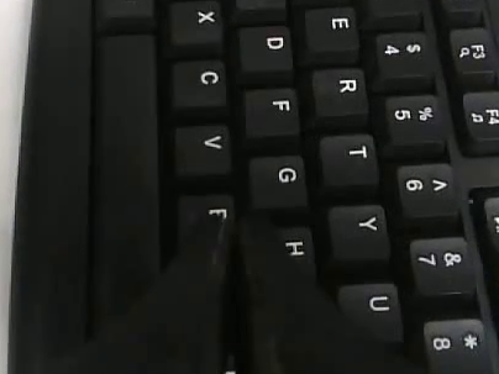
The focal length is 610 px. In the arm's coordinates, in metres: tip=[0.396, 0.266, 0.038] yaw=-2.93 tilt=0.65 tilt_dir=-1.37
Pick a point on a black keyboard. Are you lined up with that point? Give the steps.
Black keyboard: at (282, 33)
Going straight down, the gripper lands at: (227, 294)
Gap right in the picture ≈ 0.014 m
Gap up in the picture ≈ 0.072 m
Picture right, in the arm's axes = (cos(yaw), sin(yaw)) = (cos(-2.93), sin(-2.93)) = (-0.978, -0.210)
Picture up, in the arm's axes = (-sin(yaw), cos(yaw)) = (0.210, -0.978)
Move = gap right * picture right + gap up * picture up = 0.014 * (-0.978, -0.210) + 0.072 * (0.210, -0.978) = (0.001, -0.073) m
Target = tip + move = (0.396, 0.266) + (0.001, -0.073) = (0.397, 0.193) m
Distance to move = sqrt(0.001^2 + (-0.073)^2) = 0.073 m
Lined up (within 0.02 m)? 0.073 >= 0.02, so no
